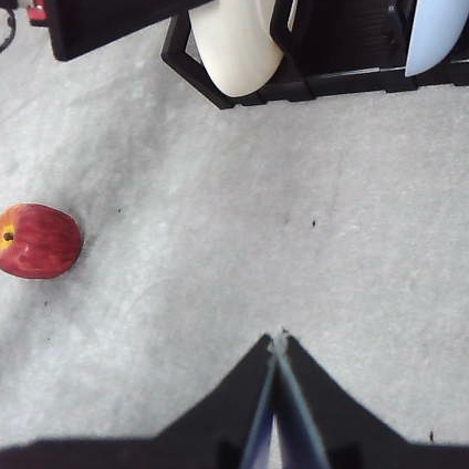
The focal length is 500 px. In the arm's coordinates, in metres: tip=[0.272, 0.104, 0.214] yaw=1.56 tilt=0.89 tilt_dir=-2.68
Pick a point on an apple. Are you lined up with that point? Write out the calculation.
Apple: at (37, 238)
Where the gripper would land, going straight down: (445, 408)
Error right in the picture ≈ -0.333 m
Error up in the picture ≈ 0.152 m
Picture right, in the arm's axes = (cos(yaw), sin(yaw)) = (cos(1.56), sin(1.56)) = (0.011, 1.000)
Picture up, in the arm's axes = (-sin(yaw), cos(yaw)) = (-1.000, 0.011)
Move = error right × picture right + error up × picture up = -0.333 × (0.011, 1.000) + 0.152 × (-1.000, 0.011) = (-0.156, -0.331) m
Target = tip + move = (0.272, 0.104) + (-0.156, -0.331) = (0.116, -0.227) m
Length of the move = √((-0.156)² + (-0.331)²) = 0.366 m
Lined up (within 0.02 m)? 0.366 ≥ 0.02, so no
